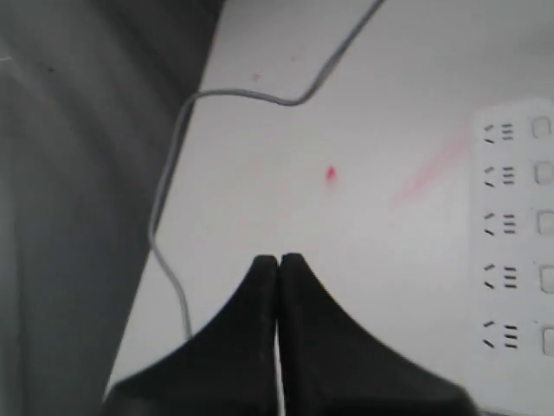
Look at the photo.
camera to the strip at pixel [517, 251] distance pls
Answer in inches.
12.7 in
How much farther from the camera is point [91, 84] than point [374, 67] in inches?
9.0 in
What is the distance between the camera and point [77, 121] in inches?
29.6 in
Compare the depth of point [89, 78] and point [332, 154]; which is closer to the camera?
point [332, 154]
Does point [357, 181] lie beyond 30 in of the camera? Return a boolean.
false
